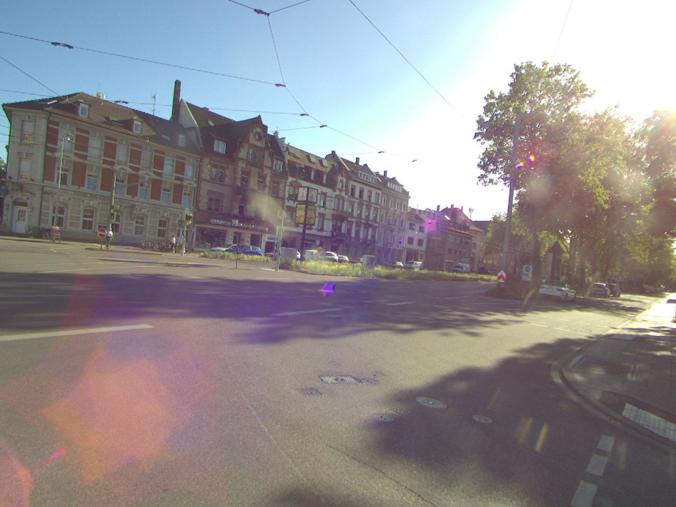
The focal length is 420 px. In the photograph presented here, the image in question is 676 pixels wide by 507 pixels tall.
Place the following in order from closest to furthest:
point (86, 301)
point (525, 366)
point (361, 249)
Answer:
point (525, 366) → point (86, 301) → point (361, 249)

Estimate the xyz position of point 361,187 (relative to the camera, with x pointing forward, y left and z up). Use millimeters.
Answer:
(76231, -4435, 11443)

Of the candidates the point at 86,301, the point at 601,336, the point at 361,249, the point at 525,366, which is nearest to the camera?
the point at 525,366

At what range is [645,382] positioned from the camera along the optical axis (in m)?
6.50

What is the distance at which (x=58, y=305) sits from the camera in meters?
8.03

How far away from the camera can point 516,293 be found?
26.8 metres

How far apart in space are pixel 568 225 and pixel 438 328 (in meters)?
29.9

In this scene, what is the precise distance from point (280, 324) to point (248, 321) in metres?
0.64

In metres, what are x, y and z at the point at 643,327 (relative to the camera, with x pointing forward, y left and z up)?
(16.91, -12.98, -3.03)

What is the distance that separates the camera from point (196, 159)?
2035 inches

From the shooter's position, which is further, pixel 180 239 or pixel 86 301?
pixel 180 239

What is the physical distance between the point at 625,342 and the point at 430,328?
5.89 metres

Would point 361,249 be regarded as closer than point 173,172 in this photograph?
No

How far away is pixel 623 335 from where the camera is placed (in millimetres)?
13375

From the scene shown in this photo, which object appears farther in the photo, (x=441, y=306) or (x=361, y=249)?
(x=361, y=249)

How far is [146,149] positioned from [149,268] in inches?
1332

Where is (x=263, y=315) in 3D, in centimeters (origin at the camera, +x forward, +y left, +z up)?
(954, 167, -135)

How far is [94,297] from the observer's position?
9353 mm

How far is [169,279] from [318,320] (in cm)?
729

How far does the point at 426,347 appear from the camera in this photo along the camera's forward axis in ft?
26.1

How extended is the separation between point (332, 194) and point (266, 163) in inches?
580

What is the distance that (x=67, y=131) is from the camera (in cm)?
4179

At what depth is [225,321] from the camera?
826 centimetres
